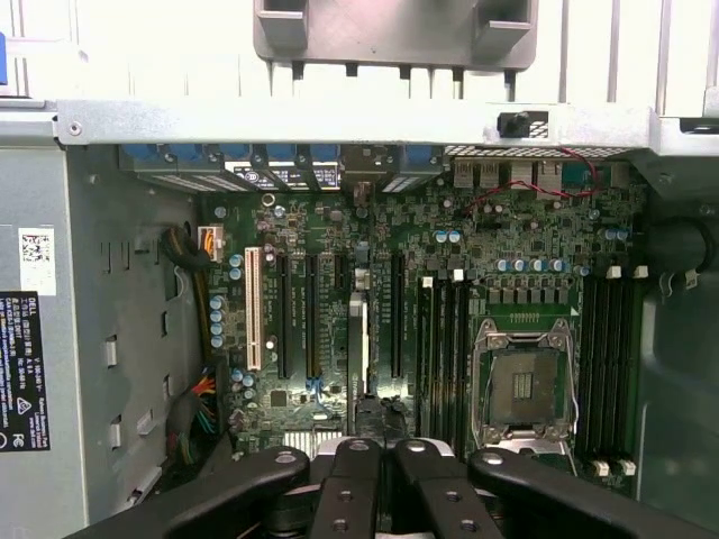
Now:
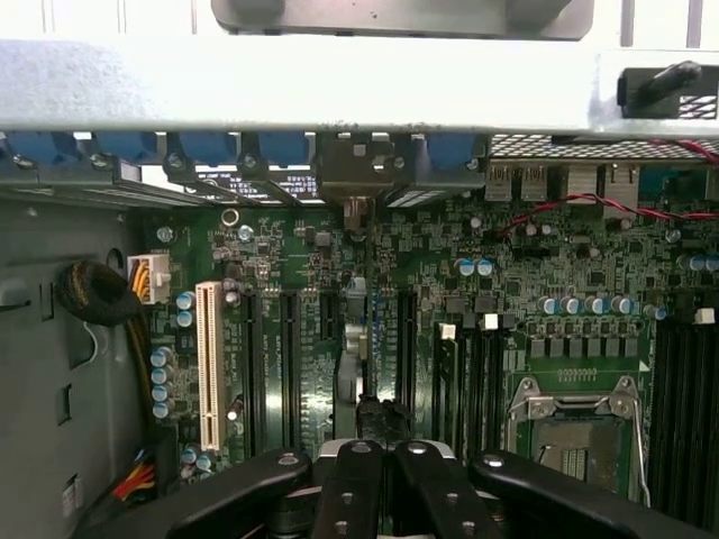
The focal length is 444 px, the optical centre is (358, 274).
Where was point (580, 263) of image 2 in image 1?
[525, 234]
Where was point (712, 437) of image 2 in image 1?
[625, 364]
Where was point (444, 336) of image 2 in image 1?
[424, 285]
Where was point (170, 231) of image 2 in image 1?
[224, 210]
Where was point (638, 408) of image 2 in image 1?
[570, 342]
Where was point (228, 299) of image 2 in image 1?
[268, 258]
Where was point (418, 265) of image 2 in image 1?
[406, 235]
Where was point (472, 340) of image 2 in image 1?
[446, 291]
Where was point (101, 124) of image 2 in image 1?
[243, 140]
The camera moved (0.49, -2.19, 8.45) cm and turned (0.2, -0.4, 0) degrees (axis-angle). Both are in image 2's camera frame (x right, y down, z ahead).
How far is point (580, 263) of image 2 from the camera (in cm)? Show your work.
In image 1: (525, 234)
Lens distortion: small
Without the rotation = (525, 234) rotated by (-0.2, 0.4, 0) degrees = (528, 235)
Parallax in x = 528 − 580 = -52 px
Pixels from centre = 528 − 358 = 170 px
Depth = (focal length × move right − pixels from centre × move ahead) / parallax = (444 × 0.49 − 170 × 8.45) / (-52) = (217.56 − 1436.5) / (-52) = -1218.94 / (-52) = 23.4 cm
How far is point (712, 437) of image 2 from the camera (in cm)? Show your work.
In image 1: (625, 364)
Lens distortion: small
Without the rotation = (625, 364) rotated by (-0.2, 0.4, 0) degrees = (629, 366)
Parallax in x = 629 − 712 = -83 px
Pixels from centre = 629 − 358 = 271 px
Depth = (focal length × move right − pixels from centre × move ahead) / parallax = (444 × 0.49 − 271 × 8.45) / (-83) = (217.56 − 2289.95) / (-83) = -2072.39 / (-83) = 25.0 cm
